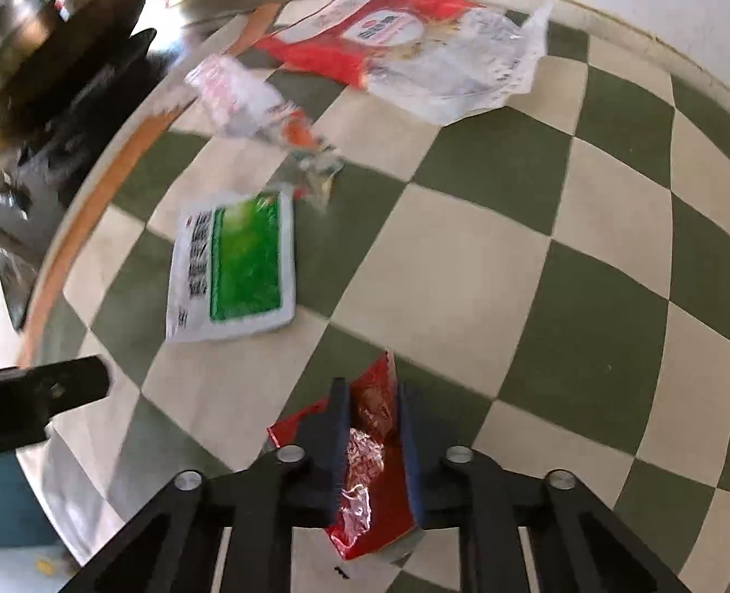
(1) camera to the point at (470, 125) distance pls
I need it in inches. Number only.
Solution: 7.3
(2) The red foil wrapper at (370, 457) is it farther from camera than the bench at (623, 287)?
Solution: no
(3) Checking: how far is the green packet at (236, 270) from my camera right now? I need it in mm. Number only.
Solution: 170
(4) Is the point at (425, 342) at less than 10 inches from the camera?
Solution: yes
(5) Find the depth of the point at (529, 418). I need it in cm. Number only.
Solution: 13.2
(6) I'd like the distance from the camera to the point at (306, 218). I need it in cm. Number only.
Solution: 17.9
